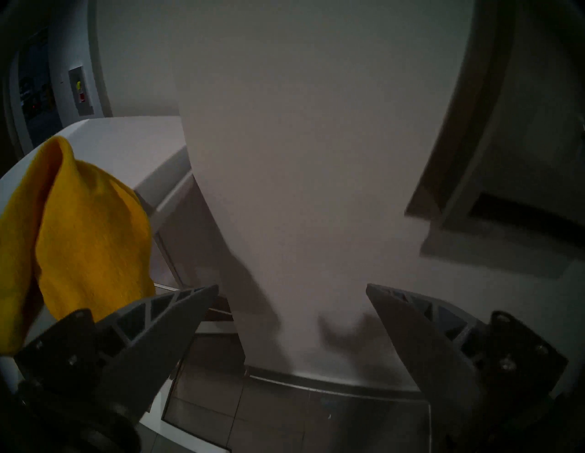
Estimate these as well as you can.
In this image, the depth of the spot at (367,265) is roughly 34.8 centimetres.
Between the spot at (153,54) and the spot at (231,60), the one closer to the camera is the spot at (231,60).
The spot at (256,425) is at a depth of 75.8 centimetres.
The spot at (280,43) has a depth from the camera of 17.7 centimetres.
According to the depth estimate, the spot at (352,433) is 70.4 centimetres from the camera.
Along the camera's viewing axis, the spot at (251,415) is 78.8 centimetres out.
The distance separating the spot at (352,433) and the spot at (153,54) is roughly 131.0 centimetres.
